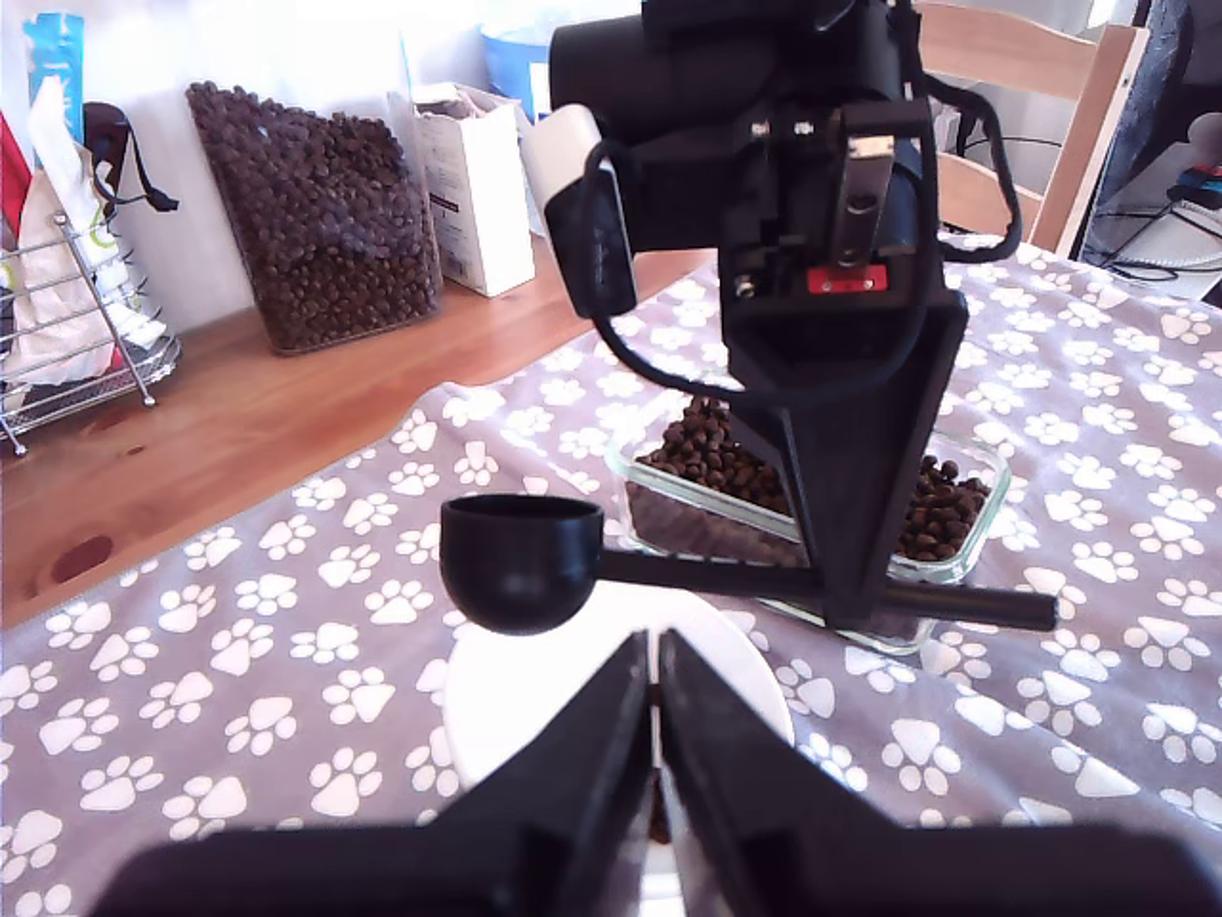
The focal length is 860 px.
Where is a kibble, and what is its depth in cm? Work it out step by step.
Position in the image: (319, 191)
Edges: (234, 227), (406, 167)
Size in the image = √((406 - 234)² + (227 - 167)²) = 182 px
Actual size ≈ 13.4 cm
Depth = focal length × actual size / size in the image = 860 × 13.4 / 182 = 63.3 cm
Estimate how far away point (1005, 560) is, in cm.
46.2
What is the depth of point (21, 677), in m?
0.43
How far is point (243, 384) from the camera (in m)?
0.64
